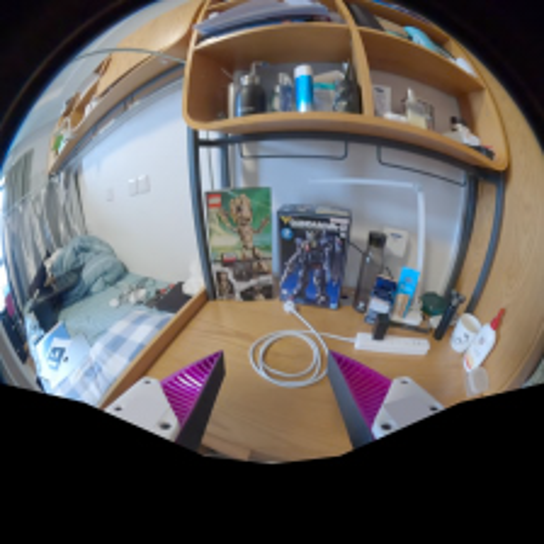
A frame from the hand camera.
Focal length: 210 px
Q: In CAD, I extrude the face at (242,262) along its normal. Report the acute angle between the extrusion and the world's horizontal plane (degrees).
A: 5 deg
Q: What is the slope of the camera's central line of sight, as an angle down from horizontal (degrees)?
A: 29 deg
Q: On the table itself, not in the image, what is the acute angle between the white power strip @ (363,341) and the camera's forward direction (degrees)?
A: 73 deg
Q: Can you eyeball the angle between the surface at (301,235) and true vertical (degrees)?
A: 3 deg
